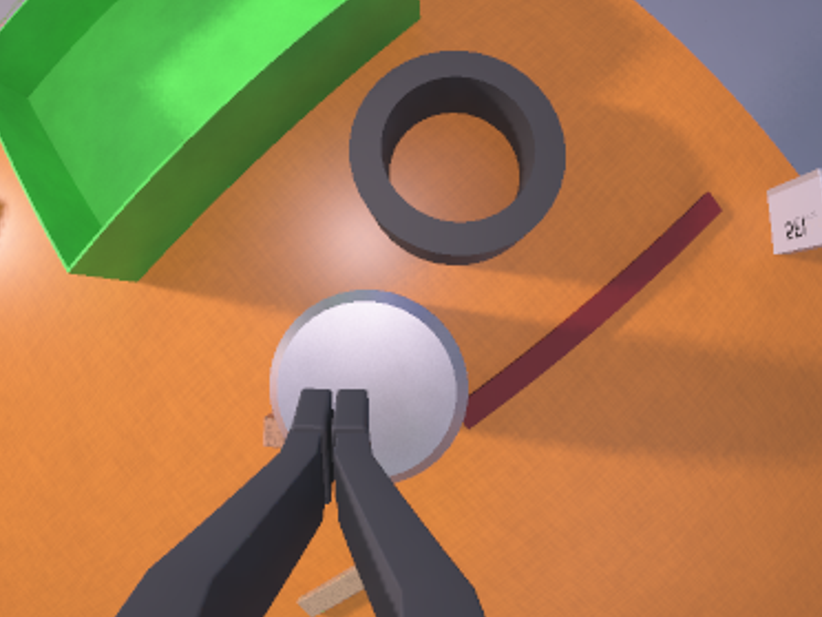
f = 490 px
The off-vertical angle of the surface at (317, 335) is 89 deg.
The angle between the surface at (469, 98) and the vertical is 0 deg.
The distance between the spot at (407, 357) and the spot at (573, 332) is 144 mm.
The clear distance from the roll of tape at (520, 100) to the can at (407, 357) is 25 mm.
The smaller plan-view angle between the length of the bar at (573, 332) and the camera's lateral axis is 37 deg.
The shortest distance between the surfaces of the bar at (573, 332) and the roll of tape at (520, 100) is 51 mm.
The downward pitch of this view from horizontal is 87 deg.
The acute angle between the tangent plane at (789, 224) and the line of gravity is 0 deg.
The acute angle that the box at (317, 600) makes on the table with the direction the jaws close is 39 deg.
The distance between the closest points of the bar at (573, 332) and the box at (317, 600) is 108 mm.
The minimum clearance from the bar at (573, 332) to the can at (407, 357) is 10 mm.
